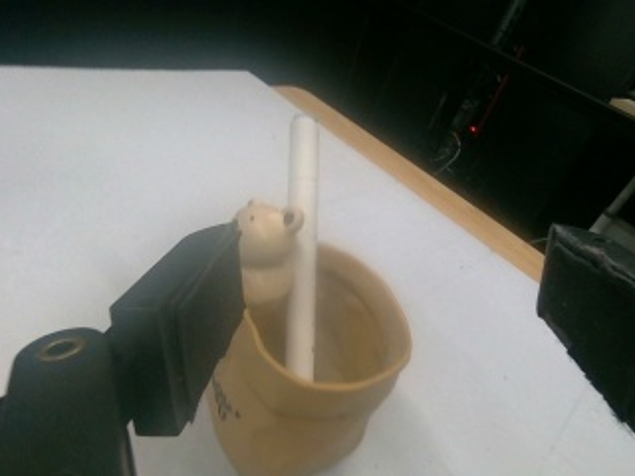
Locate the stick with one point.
[302, 246]
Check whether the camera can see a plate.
no
